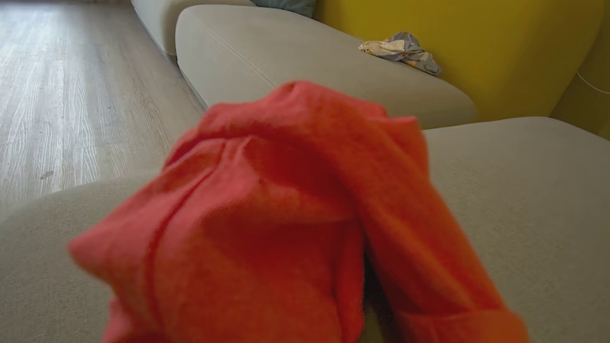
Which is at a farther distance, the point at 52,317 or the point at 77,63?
the point at 77,63

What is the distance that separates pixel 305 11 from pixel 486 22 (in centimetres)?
76.8

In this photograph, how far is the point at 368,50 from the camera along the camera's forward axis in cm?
88.5

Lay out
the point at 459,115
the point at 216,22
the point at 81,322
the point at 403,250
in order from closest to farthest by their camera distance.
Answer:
the point at 403,250
the point at 81,322
the point at 459,115
the point at 216,22

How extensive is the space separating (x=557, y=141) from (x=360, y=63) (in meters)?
0.467

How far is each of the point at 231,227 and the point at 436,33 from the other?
1.042m

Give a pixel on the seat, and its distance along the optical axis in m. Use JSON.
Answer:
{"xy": [584, 237], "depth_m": 0.329}

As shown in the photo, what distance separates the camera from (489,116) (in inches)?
32.16

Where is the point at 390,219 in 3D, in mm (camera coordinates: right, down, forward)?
(20, 11, 71)

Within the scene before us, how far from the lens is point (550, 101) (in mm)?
853

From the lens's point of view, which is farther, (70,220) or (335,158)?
(70,220)

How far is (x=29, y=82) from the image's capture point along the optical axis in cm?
132.4

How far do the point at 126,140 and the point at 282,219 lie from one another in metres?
1.137

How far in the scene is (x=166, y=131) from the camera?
111.4 centimetres

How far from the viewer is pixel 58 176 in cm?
86.8

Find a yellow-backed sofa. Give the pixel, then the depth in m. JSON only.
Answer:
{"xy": [459, 20], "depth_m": 0.865}

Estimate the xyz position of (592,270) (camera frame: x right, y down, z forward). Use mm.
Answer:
(291, 100, 286)

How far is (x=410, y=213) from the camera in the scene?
72 millimetres

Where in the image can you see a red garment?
(279,251)

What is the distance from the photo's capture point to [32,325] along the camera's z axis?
0.721 ft
